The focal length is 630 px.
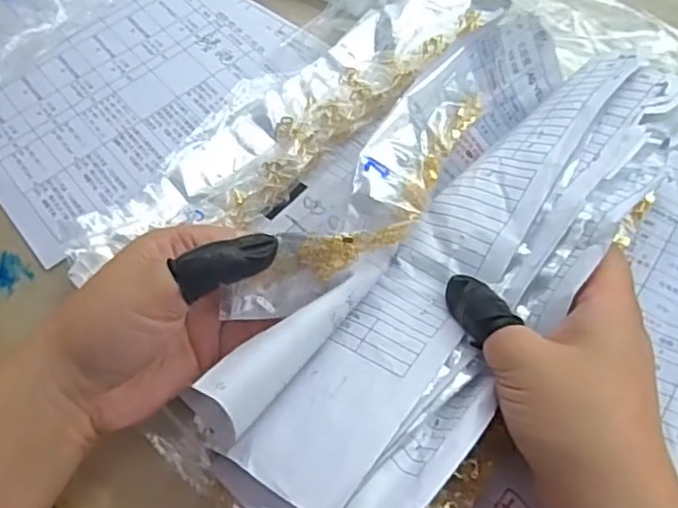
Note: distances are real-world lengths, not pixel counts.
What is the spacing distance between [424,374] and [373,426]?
32mm

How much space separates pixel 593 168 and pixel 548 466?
14.1cm

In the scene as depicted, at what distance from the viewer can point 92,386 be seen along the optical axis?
24.4 centimetres

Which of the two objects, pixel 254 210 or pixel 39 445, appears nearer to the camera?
pixel 39 445

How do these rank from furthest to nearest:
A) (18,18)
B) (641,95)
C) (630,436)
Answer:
(18,18) > (641,95) > (630,436)

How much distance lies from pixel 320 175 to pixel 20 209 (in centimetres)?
17.9

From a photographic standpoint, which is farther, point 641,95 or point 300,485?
point 641,95

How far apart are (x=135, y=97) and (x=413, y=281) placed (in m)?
0.225

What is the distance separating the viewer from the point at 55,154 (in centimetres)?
37.0

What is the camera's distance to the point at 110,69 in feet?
1.327

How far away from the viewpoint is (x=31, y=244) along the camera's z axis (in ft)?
1.124

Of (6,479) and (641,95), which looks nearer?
(6,479)

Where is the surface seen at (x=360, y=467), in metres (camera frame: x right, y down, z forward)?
(0.007, 0.080, 0.243)

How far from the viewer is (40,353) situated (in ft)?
0.778

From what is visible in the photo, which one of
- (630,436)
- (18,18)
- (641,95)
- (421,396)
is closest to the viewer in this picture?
(630,436)

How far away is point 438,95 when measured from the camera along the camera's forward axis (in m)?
0.338

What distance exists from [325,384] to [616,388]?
0.109m

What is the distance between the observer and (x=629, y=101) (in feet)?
1.067

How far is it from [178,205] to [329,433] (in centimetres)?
16.1

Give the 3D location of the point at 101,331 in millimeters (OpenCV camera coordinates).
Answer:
(-92, 30, 235)

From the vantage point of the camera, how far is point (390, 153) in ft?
1.051

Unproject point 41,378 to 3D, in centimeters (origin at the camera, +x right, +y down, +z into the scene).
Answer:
(-11.6, 4.9, 23.6)

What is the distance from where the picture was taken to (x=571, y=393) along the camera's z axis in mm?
240
